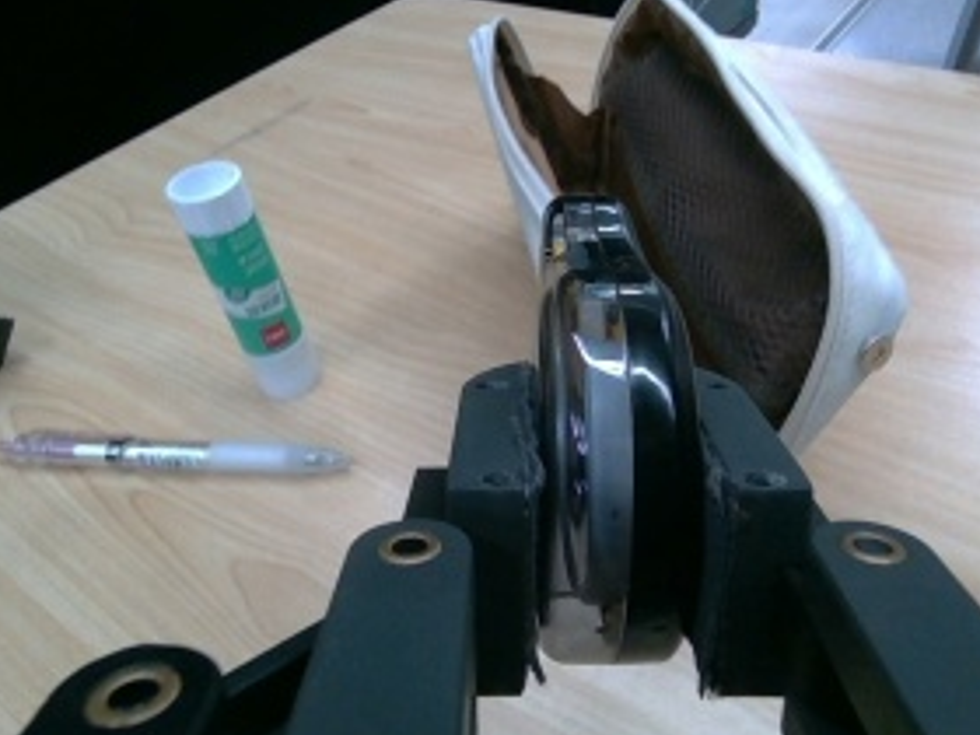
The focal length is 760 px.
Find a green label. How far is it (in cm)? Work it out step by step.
Location: (232, 253)
Edge pixels: (221, 301), (279, 276)
Apparent span = sqrt((279 - 221)^2 + (301 - 276)^2) = 63 px
Physical span: about 2.2 cm
Depth = focal length * physical span / apparent span = 760 * 2.2 / 63 = 26.5 cm
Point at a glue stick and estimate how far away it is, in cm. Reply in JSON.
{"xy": [208, 194], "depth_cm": 25.0}
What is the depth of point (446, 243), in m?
0.382
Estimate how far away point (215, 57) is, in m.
0.939
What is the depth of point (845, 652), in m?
0.062
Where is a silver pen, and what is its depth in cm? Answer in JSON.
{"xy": [36, 446], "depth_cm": 29.8}
